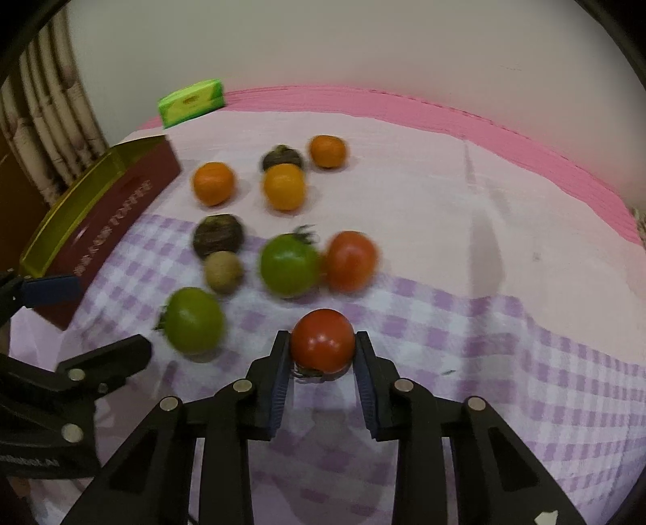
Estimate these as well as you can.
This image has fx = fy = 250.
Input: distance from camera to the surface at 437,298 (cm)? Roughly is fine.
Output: About 14 cm
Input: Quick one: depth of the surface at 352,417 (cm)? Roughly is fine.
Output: About 10 cm
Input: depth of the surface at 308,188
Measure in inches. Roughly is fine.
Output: About 8 in
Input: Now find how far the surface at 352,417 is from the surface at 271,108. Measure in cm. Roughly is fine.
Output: About 41 cm
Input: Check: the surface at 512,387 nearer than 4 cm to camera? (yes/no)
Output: No
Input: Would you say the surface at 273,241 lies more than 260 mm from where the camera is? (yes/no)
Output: No
